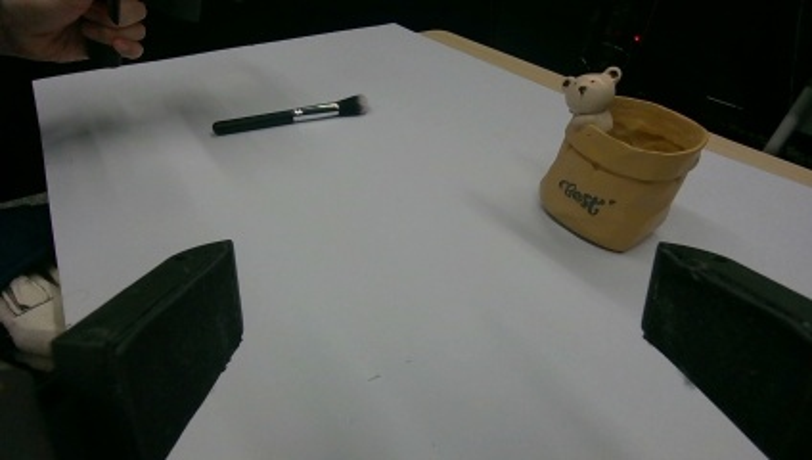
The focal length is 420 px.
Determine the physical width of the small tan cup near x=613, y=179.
7.3 centimeters wide.
